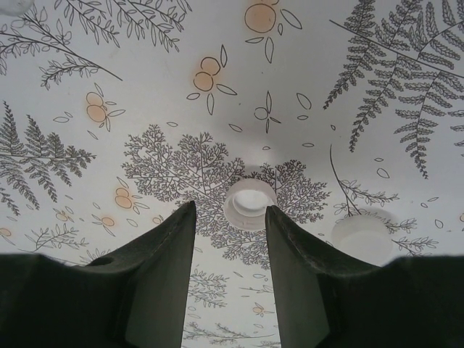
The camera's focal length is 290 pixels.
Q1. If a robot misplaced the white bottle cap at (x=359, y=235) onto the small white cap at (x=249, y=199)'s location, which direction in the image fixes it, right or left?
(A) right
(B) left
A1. (A) right

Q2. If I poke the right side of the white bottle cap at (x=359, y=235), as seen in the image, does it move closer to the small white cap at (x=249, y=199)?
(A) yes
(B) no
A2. (A) yes

